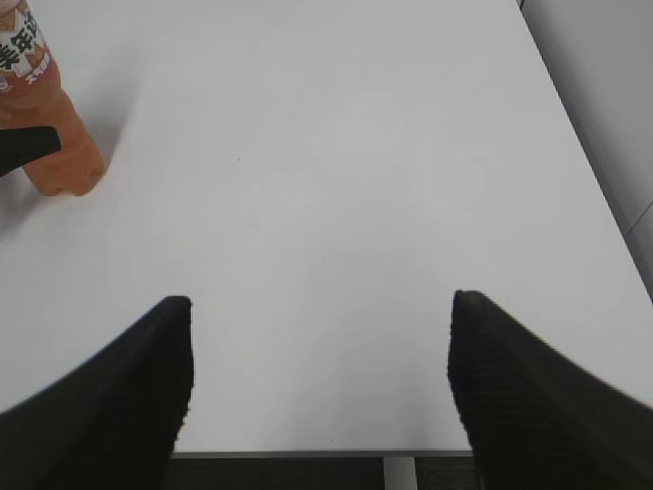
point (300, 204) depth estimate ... 454 mm
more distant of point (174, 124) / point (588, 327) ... Point (174, 124)
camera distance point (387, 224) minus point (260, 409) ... 96 mm
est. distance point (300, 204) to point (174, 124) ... 170 mm
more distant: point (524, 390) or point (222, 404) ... Point (222, 404)
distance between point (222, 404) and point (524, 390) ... 301 mm
